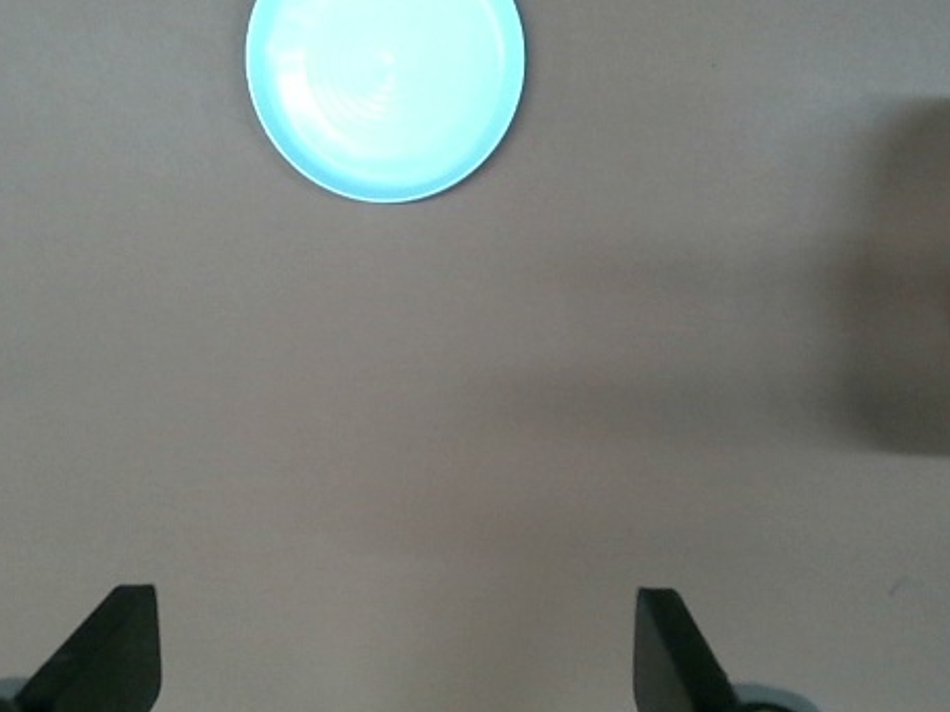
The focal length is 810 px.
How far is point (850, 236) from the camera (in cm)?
57.3
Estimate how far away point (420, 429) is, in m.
0.61
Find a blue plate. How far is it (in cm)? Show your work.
Location: (387, 36)
Endpoints: (247, 57), (523, 57)
Size in the image = 523 - 247 = 276 px
True size ~ 18.4 cm
Distance from the camera = focal length * true size / size in the image = 810 * 18.4 / 276 = 54.0 cm
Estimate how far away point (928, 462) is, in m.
0.61
